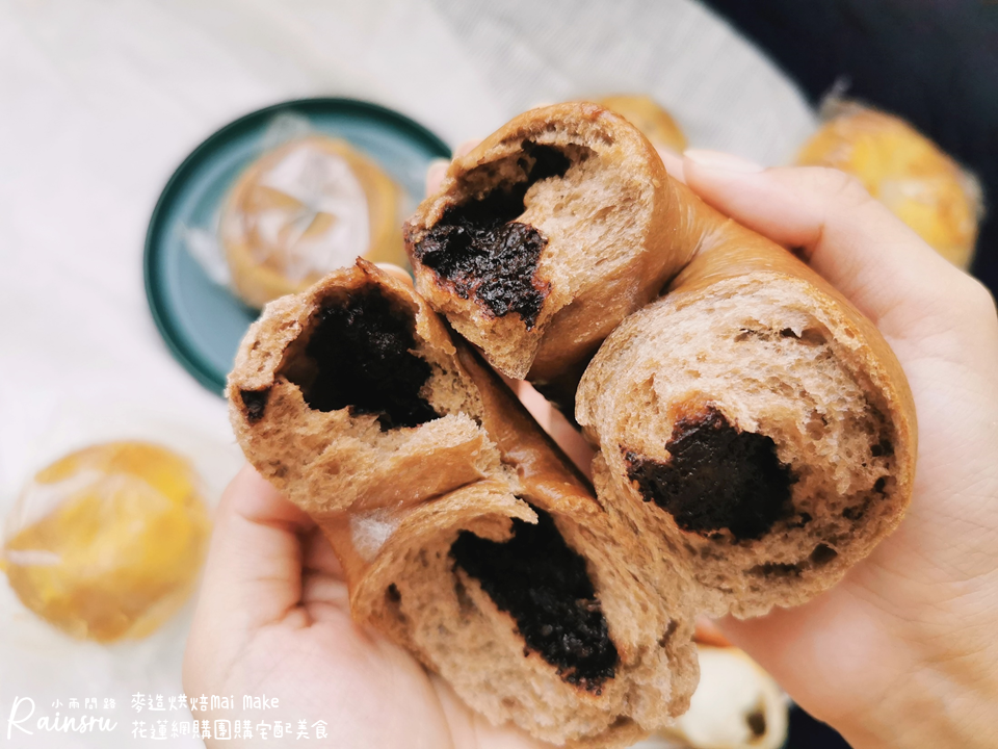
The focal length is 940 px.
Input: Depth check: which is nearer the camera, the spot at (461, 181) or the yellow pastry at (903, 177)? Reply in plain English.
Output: In the depth comparison of the spot at (461, 181) and the yellow pastry at (903, 177), the closer one is the spot at (461, 181).
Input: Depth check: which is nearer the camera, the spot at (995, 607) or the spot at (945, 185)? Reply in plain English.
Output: In the depth comparison of the spot at (995, 607) and the spot at (945, 185), the closer one is the spot at (995, 607).
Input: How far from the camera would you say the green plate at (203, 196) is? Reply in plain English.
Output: The green plate at (203, 196) is at a depth of 436 mm.
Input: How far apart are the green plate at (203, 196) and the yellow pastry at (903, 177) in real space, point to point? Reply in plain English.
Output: The distance of the green plate at (203, 196) from the yellow pastry at (903, 177) is about 343 mm.
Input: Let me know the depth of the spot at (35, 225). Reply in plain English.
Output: The distance from the camera to the spot at (35, 225) is 458 mm.
